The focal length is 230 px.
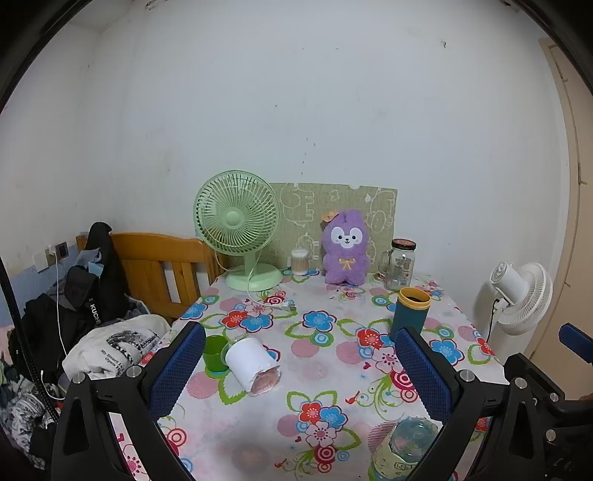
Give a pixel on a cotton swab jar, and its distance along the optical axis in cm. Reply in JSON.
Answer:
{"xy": [300, 261], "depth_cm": 71.7}

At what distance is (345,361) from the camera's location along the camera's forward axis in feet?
1.223

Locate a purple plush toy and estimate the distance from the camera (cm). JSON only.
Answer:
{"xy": [345, 247], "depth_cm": 64.0}

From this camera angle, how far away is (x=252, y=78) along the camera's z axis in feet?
1.874

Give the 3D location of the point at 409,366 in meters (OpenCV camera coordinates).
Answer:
(0.052, 0.050, 0.088)

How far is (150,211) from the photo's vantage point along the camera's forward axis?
75.9 centimetres

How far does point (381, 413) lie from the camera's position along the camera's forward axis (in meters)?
0.259

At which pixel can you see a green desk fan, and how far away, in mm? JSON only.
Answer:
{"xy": [237, 229], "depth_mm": 527}

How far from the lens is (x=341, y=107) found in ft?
1.936

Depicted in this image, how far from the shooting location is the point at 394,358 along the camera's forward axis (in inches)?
14.51

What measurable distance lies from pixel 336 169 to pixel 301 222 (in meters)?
0.205

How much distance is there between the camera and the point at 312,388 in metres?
0.318

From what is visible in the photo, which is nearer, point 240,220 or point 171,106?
point 240,220

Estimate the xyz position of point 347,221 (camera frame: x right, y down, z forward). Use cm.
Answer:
(14.7, -11.0, 66.7)

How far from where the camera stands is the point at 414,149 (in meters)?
0.608

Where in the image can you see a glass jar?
(401, 263)

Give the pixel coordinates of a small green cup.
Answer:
(215, 352)

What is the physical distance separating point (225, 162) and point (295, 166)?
0.774ft

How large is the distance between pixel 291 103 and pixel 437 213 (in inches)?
23.84

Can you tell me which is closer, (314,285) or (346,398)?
(346,398)

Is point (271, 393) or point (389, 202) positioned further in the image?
point (389, 202)

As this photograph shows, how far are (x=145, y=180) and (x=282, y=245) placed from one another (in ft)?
2.038
